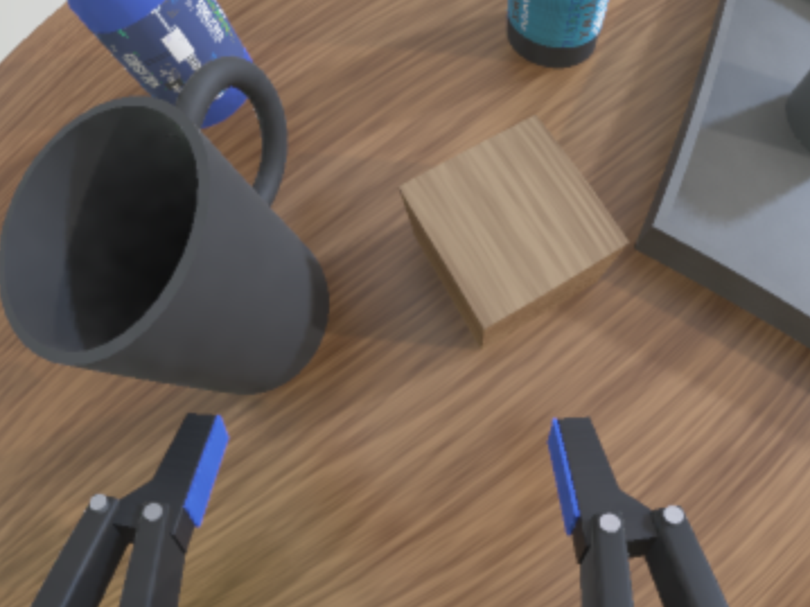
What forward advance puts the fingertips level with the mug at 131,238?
6.0 cm
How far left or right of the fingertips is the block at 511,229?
right: 3.6 cm
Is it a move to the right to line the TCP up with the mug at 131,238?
no
